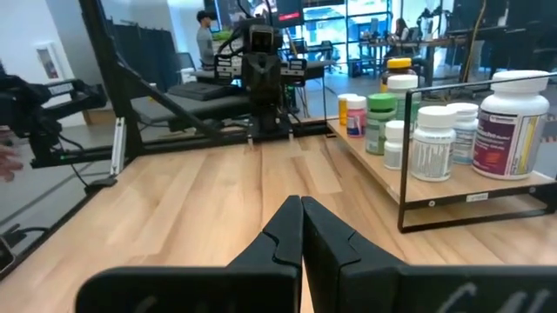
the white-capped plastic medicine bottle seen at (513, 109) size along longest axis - 5.2 inches
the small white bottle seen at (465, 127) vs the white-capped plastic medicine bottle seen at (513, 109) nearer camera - the white-capped plastic medicine bottle
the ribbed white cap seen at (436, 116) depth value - 13.8 inches
